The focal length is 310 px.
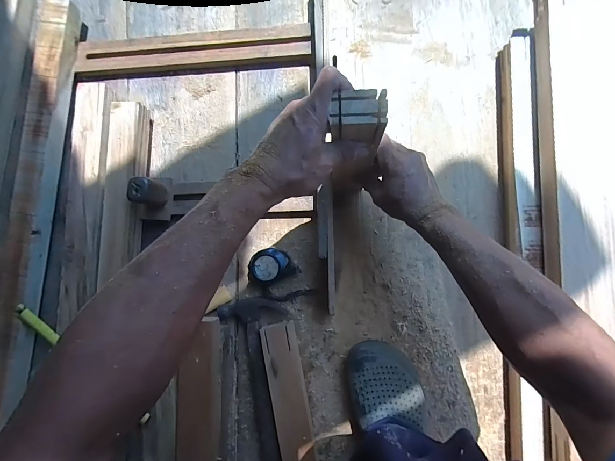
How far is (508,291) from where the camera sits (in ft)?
0.998

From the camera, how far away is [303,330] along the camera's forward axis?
51.3 cm

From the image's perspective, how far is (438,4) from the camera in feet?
1.785

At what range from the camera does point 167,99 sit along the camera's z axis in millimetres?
571

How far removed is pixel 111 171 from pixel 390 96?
0.494m

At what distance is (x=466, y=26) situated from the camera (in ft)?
1.759

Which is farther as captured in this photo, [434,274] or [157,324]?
[434,274]

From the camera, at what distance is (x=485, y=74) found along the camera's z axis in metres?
0.526

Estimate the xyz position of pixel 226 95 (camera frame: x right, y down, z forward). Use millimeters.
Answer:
(-148, -248, 561)

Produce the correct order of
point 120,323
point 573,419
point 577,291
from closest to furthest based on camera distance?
1. point 120,323
2. point 573,419
3. point 577,291

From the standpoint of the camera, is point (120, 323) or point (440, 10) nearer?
point (120, 323)

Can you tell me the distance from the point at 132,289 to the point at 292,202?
1.072ft

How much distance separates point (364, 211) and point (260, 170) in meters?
0.288

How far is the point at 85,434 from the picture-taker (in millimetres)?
176

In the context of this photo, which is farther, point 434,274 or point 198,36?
point 198,36

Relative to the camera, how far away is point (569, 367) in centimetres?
25.8

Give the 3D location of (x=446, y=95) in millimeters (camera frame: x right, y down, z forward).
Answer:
(239, -232, 526)

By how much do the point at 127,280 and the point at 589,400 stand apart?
1.217 ft

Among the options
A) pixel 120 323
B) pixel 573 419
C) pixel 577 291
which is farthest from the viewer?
pixel 577 291

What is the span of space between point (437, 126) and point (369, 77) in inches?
5.85

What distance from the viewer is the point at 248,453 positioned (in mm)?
509

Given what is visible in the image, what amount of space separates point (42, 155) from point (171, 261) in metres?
0.500

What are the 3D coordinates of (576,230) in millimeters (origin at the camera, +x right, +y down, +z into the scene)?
(375, 0, 427)
